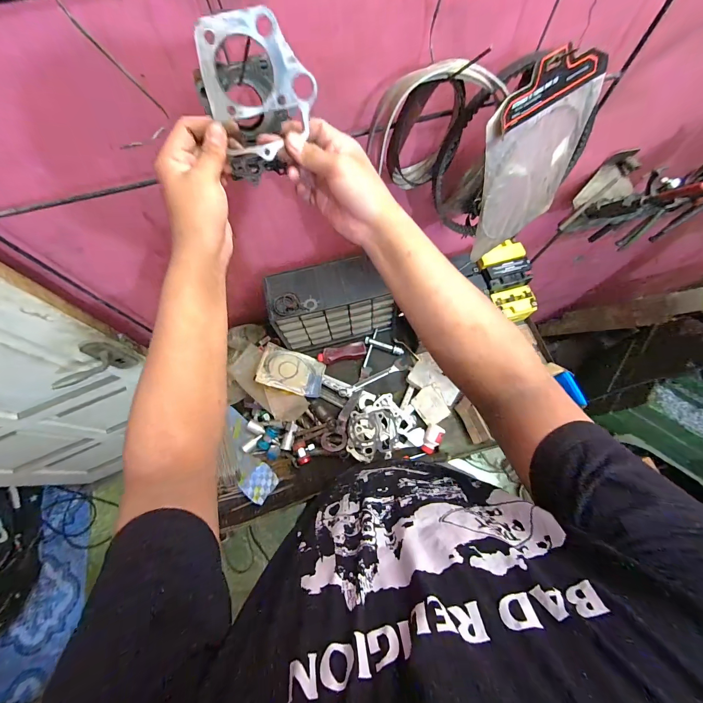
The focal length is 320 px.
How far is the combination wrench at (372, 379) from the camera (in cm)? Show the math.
Opposite edges: (343, 396), (408, 363)
Actual size parallel to the image plane ≈ 19.2 cm
Size in pixels = sqrt((408 - 343)^2 + (396 - 363)^2) = 73 px
Distance from the camera = focal length * actual size / size in pixels = 320 * 19.2 / 73 = 84.2 cm
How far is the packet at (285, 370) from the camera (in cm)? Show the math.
Opposite edges: (259, 362), (322, 381)
Actual size parallel to the image plane ≈ 16.9 cm
Size in pixels = sqrt((322 - 259)^2 + (381 - 362)^2) = 66 px
Distance from the camera = focal length * actual size / size in pixels = 320 * 16.9 / 66 = 81.9 cm
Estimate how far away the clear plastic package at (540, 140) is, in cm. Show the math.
Opposite edges: (566, 45), (476, 261)
Actual size parallel to the image plane ≈ 35.7 cm
Size in pixels = sqrt((566 - 476)^2 + (261 - 45)^2) = 234 px
Distance from the camera = focal length * actual size / size in pixels = 320 * 35.7 / 234 = 48.8 cm
